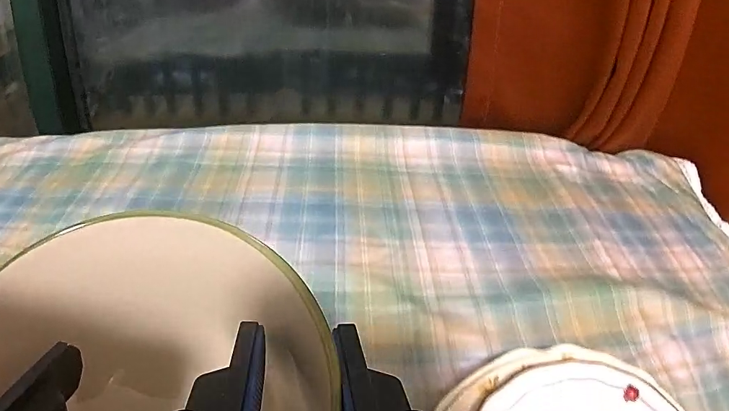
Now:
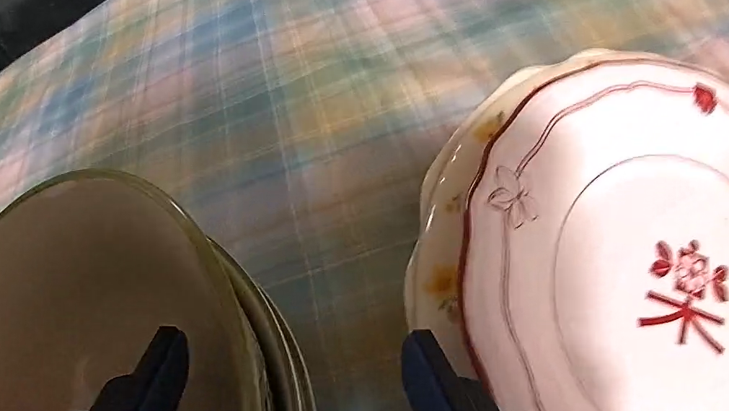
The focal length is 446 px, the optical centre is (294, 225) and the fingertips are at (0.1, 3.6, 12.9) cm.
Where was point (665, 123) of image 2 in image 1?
[598, 405]
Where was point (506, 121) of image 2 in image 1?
[499, 384]
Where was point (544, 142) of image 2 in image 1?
[518, 402]
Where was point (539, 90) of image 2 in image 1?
[525, 369]
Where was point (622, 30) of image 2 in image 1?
[599, 325]
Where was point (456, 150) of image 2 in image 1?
[463, 393]
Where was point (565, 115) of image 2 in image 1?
[537, 389]
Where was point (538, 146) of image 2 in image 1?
[514, 404]
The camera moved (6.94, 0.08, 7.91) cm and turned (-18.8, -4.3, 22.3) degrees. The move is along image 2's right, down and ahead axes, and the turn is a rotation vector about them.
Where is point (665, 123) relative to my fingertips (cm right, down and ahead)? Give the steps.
Same point in image 1: (598, 405)
Lens distortion: too large to triangulate
Estimated depth ≈ 12.7 cm
Right of the camera ≈ 14.7 cm
Down from the camera ≈ -4.0 cm
Offset = (right, down, depth) − fingertips = (14.7, -4.0, 12.7) − (0.1, 3.6, 12.9) = (14.6, -7.6, -0.2) cm
Between the fingers? no
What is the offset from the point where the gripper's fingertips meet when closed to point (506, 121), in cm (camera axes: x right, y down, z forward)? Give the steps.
Same point in image 1: (499, 384)
Lens distortion: too large to triangulate
Estimated depth ≈ 13.9 cm
Right of the camera ≈ 7.4 cm
Down from the camera ≈ -3.6 cm
Offset = (right, down, depth) − fingertips = (7.4, -3.6, 13.9) − (0.1, 3.6, 12.9) = (7.3, -7.2, 1.0) cm
Between the fingers? no
